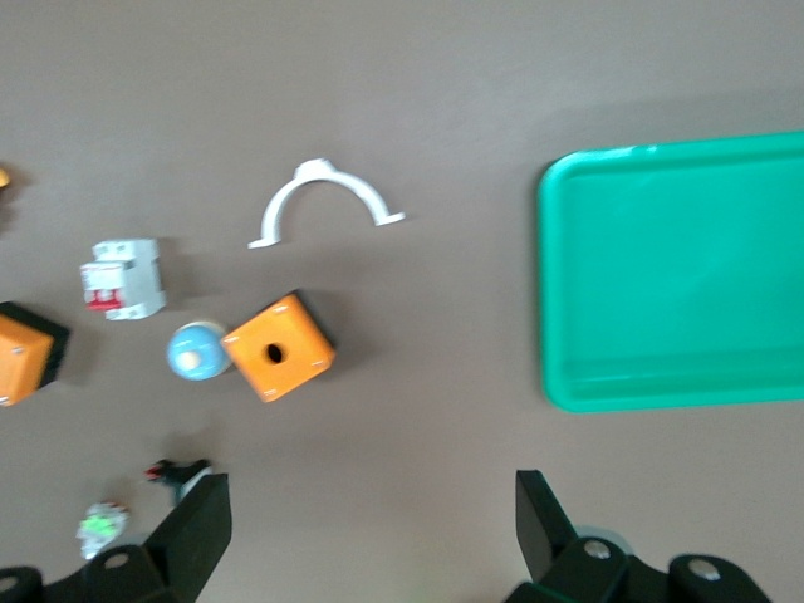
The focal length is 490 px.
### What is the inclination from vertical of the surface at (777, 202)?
90°

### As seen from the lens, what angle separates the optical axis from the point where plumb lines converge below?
15°

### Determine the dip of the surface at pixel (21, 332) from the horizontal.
90°

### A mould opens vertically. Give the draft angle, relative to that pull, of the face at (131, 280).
3°

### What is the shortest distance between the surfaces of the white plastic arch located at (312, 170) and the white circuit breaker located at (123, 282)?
4 inches

